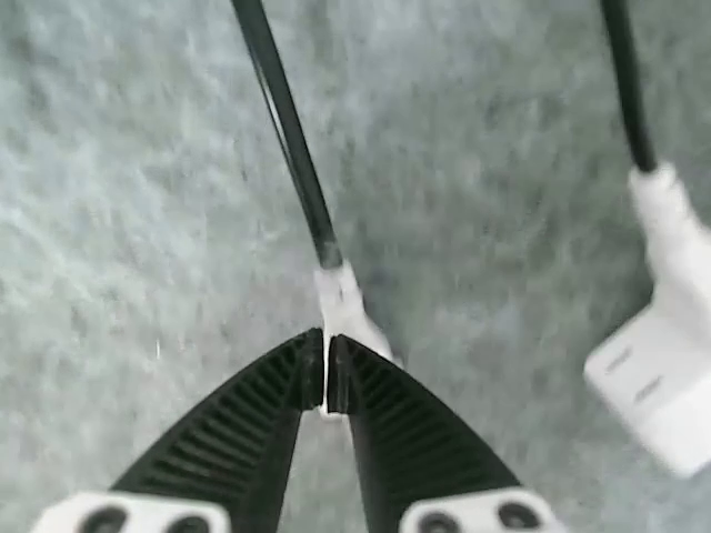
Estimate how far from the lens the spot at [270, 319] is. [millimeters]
approximately 136 millimeters
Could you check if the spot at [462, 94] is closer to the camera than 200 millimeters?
yes
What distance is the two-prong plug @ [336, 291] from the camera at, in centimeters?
approximately 13.0 centimeters
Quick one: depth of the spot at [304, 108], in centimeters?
approximately 11.5 centimeters
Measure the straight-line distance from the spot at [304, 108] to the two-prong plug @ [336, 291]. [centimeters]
approximately 4.6 centimeters
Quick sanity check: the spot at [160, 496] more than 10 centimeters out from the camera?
no
